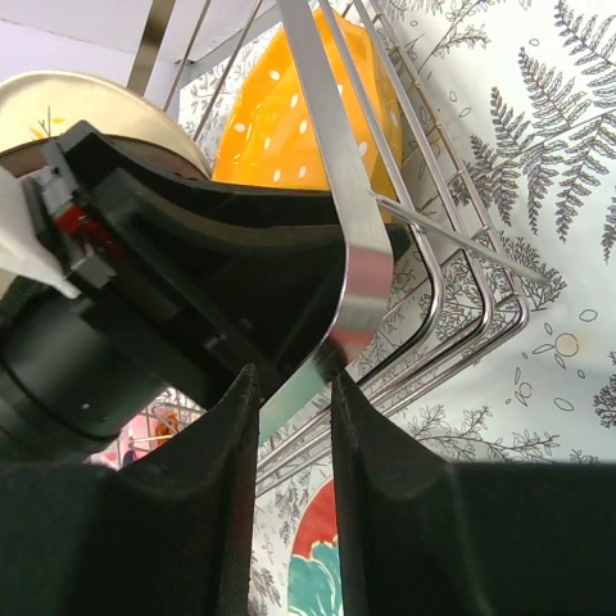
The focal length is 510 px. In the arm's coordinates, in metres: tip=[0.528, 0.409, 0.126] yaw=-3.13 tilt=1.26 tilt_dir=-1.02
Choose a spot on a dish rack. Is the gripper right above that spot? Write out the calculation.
Dish rack: pixel (466, 300)
Going straight down, the gripper lands at: (307, 378)
Error right in the picture: about -0.028 m, ignoring height (the point only appears right of the landing spot because of the viewpoint)
Error up in the picture: about 0.031 m
Picture right, in the arm's axes = (cos(yaw), sin(yaw)) = (cos(-3.13), sin(-3.13)) = (-1.000, -0.012)
Picture up, in the arm's axes = (-sin(yaw), cos(yaw)) = (0.012, -1.000)
Move = error right * picture right + error up * picture up = -0.028 * (-1.000, -0.012) + 0.031 * (0.012, -1.000) = (0.028, -0.031) m
New position = tip + move = (0.528, 0.409) + (0.028, -0.031) = (0.556, 0.378) m
Length of the move = sqrt(0.028^2 + (-0.031)^2) = 0.042 m
Lined up (within 0.02 m)? 0.042 >= 0.02, so no
